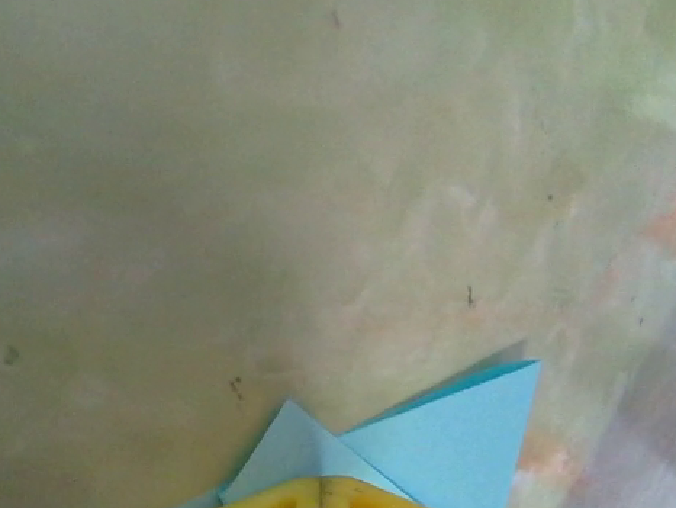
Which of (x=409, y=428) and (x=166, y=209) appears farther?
(x=409, y=428)

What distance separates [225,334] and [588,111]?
0.094m

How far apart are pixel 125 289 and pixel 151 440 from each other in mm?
20

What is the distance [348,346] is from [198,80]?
1.82 inches

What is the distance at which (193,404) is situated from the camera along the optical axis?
7.1cm

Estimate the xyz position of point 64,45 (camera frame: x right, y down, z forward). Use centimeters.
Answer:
(-2.5, -1.9, 5.1)

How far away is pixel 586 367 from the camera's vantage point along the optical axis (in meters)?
0.165

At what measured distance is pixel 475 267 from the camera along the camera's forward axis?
0.109 meters

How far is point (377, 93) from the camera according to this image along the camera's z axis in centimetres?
8.0

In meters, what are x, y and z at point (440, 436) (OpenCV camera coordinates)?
(0.020, 0.036, 0.111)

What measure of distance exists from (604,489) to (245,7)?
0.220 metres

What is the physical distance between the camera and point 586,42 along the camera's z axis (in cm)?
11.7

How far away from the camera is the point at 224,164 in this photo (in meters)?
0.066

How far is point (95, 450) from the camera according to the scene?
0.205 feet

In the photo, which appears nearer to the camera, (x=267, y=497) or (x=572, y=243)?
(x=267, y=497)

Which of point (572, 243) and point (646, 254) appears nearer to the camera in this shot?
point (572, 243)

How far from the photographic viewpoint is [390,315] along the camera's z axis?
0.310 ft

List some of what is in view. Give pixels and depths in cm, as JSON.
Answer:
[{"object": "paper", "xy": [460, 439], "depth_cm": 11.7}]
